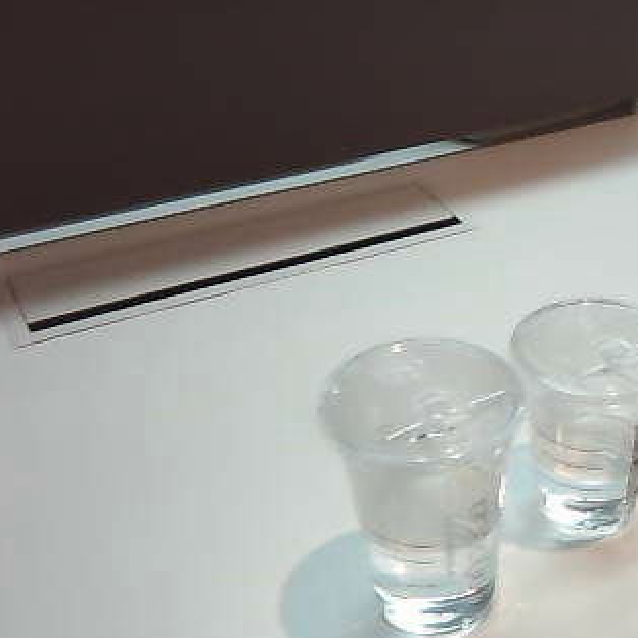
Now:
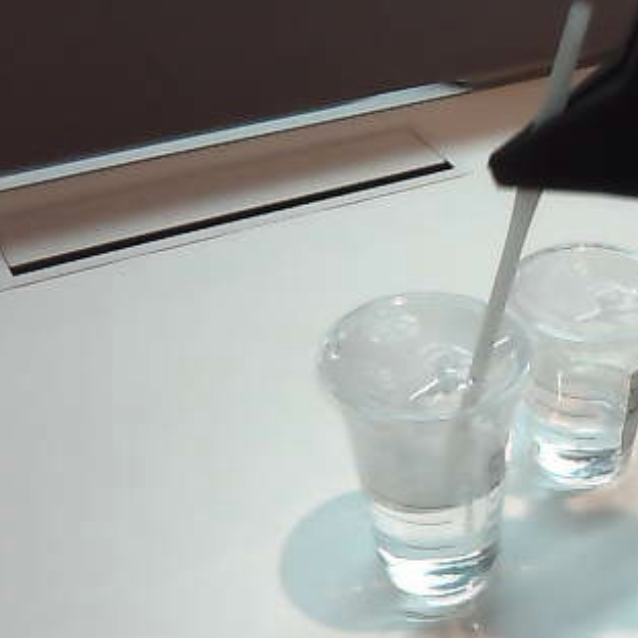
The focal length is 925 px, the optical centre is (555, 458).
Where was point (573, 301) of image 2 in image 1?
[576, 355]
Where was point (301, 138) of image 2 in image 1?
[313, 194]
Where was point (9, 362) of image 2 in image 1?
[25, 416]
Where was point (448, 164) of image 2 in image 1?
[456, 219]
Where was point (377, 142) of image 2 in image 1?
[386, 197]
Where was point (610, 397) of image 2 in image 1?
[614, 448]
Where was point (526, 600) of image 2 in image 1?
out of view
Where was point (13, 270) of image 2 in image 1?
[31, 327]
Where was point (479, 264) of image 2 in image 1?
[485, 316]
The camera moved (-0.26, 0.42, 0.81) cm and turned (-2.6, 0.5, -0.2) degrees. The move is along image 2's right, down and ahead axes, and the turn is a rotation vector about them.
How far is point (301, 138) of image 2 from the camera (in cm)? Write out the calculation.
In image 1: (313, 194)
Lens distortion: small
Without the rotation = (313, 194) rotated by (2.6, -0.5, 0.2) degrees = (302, 146)
Disparity in y = 146 - 138 = 8 px, too small to triangulate
Estimated depth ≈ 88.5 cm
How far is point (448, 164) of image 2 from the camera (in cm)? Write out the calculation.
In image 1: (456, 219)
Lens distortion: small
Without the rotation = (456, 219) rotated by (2.6, -0.5, 0.2) degrees = (447, 173)
Disparity in y = 173 - 164 = 9 px, too small to triangulate
Estimated depth ≈ 86.1 cm
